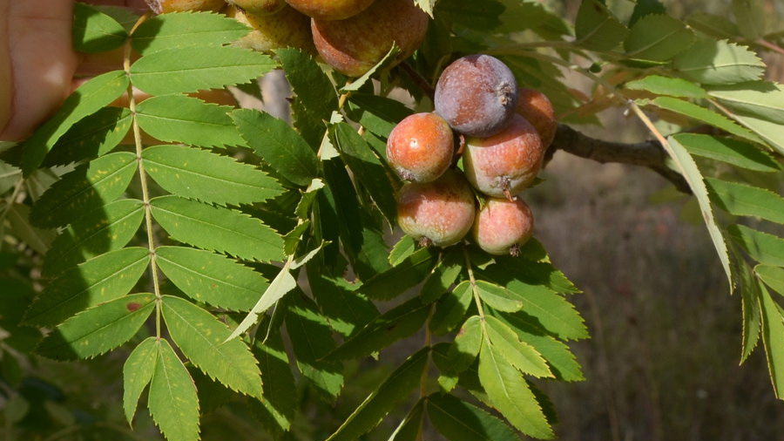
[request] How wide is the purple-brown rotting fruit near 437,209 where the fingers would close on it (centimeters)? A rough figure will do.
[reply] 2 centimeters
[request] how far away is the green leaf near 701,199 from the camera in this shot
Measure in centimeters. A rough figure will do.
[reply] 29 centimeters
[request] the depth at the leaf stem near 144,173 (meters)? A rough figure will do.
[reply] 0.30 meters
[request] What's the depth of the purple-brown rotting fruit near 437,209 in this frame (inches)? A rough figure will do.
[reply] 11 inches
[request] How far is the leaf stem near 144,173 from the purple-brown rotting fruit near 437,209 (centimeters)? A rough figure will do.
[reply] 8 centimeters
